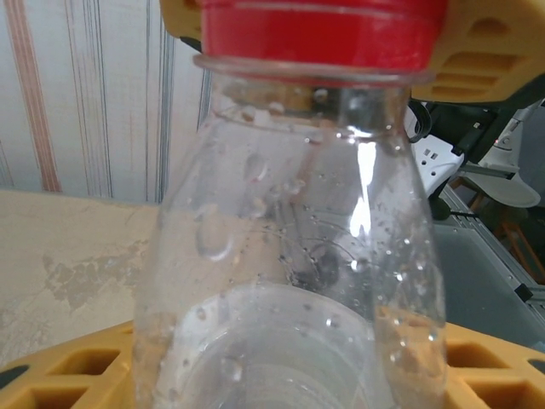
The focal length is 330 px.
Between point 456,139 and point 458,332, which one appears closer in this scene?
point 458,332

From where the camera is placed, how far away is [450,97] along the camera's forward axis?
8.1 centimetres

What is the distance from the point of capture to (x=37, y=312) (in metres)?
0.445

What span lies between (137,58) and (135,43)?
0.080ft

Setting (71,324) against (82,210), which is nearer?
(71,324)

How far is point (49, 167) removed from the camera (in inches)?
26.16

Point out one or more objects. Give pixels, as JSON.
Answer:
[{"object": "clear bottle", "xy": [298, 256]}]

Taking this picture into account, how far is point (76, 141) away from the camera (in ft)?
2.088

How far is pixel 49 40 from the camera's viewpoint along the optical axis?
531 mm

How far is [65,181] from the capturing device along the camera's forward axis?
2.259ft

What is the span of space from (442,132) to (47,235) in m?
0.622

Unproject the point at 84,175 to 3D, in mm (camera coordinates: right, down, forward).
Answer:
(-382, -56, 683)

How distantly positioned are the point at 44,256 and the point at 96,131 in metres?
0.248

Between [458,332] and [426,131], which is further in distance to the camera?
[426,131]

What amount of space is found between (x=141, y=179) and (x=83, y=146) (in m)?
0.125

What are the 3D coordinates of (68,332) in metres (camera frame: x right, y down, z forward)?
(-0.264, 0.172, 0.433)

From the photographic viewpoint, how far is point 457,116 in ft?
1.353

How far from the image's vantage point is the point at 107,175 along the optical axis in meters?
0.690
